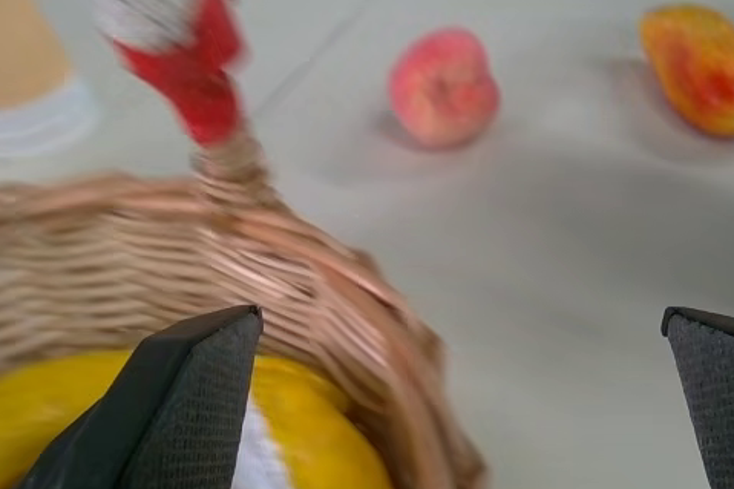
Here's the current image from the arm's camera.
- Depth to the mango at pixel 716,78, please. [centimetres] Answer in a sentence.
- Seen from the camera, the mango at pixel 716,78 lies at a depth of 31.7 centimetres.
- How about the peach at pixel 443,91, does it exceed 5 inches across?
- no
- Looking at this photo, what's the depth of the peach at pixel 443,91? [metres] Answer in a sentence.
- From where the picture was taken, the peach at pixel 443,91 is about 0.310 metres away.
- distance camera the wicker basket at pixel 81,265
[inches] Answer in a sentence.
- The z-distance from the camera to the wicker basket at pixel 81,265 is 7.4 inches.
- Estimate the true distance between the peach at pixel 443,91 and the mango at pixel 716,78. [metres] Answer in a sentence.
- The direct distance between the peach at pixel 443,91 and the mango at pixel 716,78 works out to 0.145 metres.
